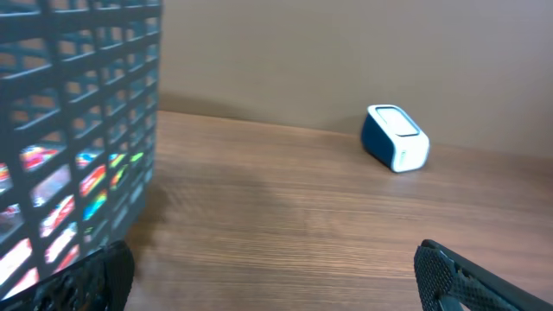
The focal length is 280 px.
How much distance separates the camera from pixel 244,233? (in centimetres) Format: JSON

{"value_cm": 33.4}

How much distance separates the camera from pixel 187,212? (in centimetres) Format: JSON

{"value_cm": 35.0}

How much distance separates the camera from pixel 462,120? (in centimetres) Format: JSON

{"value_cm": 64.5}

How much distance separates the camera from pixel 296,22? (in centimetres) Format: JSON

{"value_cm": 53.1}

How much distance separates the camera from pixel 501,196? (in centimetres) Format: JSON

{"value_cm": 50.1}

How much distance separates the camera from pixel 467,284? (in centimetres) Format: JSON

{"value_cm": 7.0}

